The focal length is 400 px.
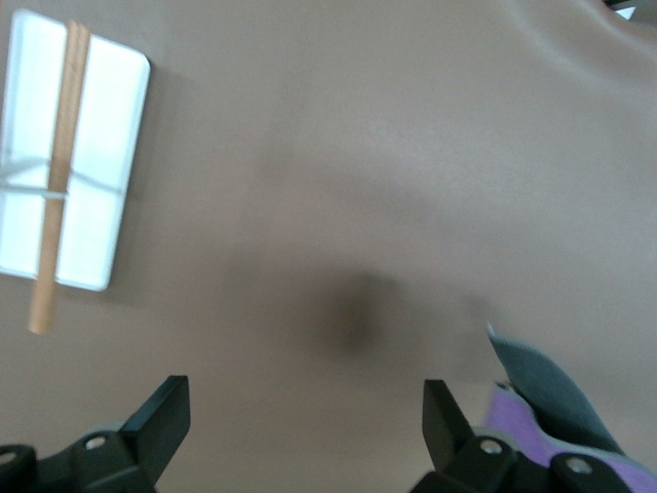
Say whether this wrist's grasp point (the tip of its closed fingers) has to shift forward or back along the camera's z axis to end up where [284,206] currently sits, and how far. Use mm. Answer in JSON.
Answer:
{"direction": "forward", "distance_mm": 274}

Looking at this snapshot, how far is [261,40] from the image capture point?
38.0cm

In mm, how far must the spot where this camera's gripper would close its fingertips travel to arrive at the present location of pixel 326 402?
397

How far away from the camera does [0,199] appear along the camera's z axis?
37.0cm

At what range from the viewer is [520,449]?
0.905ft

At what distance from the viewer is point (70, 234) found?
395 millimetres

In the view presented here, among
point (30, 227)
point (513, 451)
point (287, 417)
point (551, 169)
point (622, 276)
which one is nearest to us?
point (513, 451)

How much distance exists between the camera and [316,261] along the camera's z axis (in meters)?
0.467

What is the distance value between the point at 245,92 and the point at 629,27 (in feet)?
1.431

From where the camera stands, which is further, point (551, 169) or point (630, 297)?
point (630, 297)

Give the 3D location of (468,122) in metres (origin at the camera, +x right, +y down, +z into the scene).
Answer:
(0.156, -0.146, 0.453)

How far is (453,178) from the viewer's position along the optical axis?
1.543 feet

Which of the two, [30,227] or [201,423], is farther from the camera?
[201,423]

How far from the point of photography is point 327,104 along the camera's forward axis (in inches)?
16.25

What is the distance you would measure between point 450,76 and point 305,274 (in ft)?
0.896

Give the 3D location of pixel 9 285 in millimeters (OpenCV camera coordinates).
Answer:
(-327, 35, 401)

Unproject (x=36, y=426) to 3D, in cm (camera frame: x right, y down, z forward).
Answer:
(-34.1, 20.3, 45.6)

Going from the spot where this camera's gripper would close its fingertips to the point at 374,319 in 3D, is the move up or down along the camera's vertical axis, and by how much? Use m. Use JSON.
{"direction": "down", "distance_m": 0.026}

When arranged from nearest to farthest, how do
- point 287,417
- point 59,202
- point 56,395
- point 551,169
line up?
point 59,202 → point 56,395 → point 551,169 → point 287,417

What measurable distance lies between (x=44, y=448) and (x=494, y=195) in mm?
618

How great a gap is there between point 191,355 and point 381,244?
0.262m

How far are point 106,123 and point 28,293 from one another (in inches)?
7.72

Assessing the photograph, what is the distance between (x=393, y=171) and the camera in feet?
1.483

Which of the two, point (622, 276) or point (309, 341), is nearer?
point (309, 341)

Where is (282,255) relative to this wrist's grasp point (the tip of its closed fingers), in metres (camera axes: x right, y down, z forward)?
(-0.046, -0.057, 0.292)

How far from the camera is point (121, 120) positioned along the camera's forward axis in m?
0.372

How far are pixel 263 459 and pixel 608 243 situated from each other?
0.563 m
